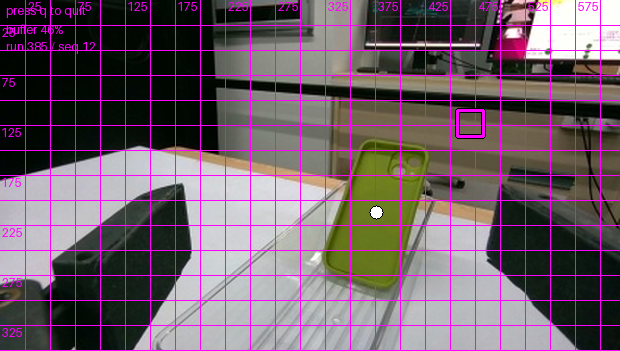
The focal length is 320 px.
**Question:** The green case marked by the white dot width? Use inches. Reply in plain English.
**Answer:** Maybe 3.0 in.

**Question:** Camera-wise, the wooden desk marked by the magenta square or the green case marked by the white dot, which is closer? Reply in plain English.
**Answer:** Looks like the green case.

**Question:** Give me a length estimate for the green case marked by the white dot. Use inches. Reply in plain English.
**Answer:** Approximately 6.0 in.

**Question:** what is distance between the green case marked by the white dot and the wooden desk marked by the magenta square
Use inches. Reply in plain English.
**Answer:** approx 46.6 in

